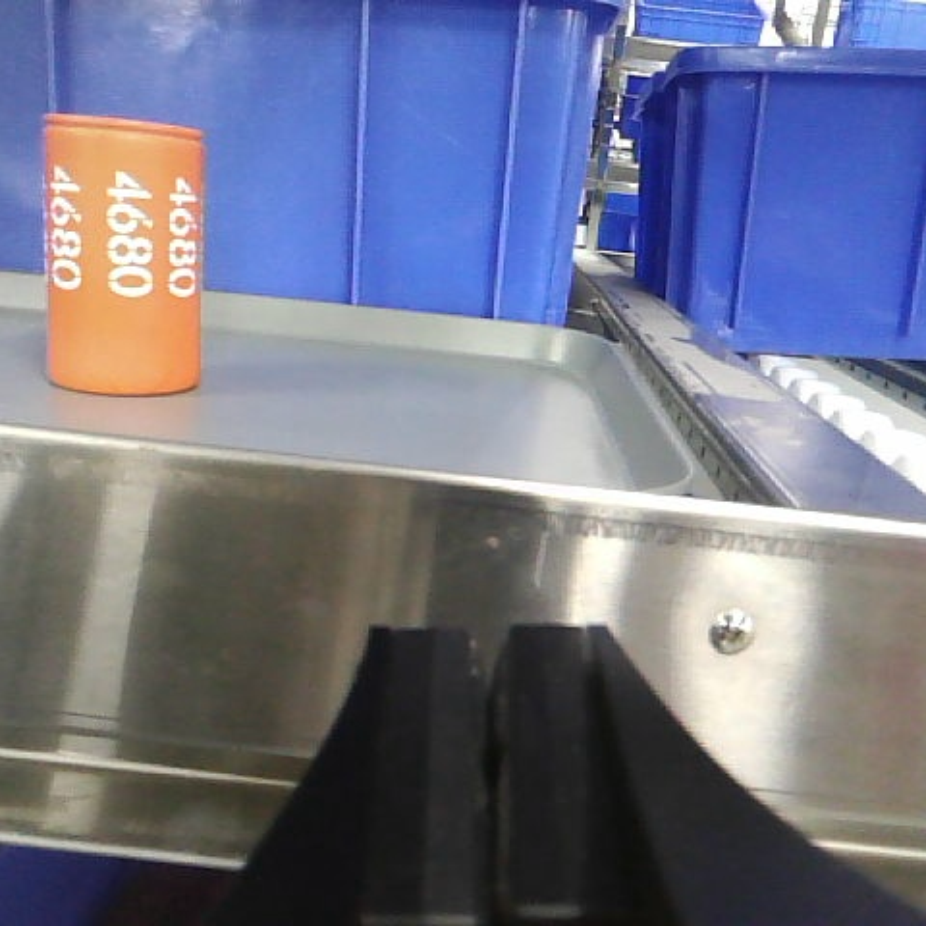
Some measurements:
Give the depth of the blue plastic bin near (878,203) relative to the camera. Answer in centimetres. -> 55cm
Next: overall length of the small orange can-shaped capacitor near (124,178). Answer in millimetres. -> 80mm
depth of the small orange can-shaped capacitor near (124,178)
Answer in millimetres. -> 275mm
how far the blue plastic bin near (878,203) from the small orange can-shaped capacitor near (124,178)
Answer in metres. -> 0.44m
